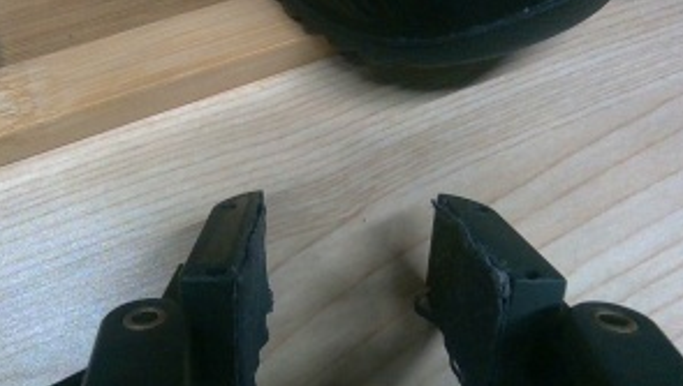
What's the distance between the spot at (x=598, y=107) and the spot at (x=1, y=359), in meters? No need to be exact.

Around 0.15 meters

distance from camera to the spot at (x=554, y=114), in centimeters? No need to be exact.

Around 14 centimeters

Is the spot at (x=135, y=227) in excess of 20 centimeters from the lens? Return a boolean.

False

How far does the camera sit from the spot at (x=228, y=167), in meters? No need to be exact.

Around 0.12 meters

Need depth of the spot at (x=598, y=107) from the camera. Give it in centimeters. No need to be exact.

Around 14 centimeters

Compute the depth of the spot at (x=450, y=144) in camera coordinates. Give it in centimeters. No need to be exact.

Around 13 centimeters

